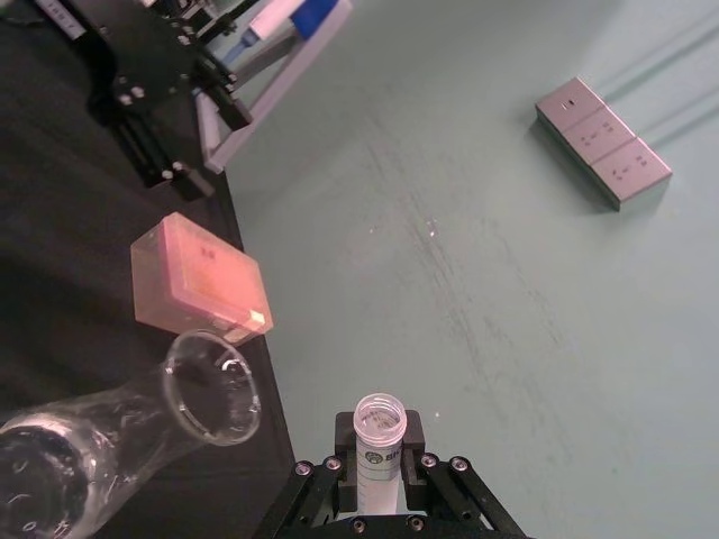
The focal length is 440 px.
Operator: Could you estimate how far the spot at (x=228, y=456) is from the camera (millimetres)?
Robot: Approximately 369mm
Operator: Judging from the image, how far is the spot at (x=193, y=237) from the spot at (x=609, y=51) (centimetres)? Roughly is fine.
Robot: Approximately 83cm
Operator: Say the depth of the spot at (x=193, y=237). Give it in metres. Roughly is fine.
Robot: Approximately 0.38m
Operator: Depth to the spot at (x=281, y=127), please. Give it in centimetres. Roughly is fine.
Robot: Approximately 112cm
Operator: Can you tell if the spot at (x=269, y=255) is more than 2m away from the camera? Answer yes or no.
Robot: No
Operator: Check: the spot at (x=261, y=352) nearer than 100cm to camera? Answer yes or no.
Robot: Yes
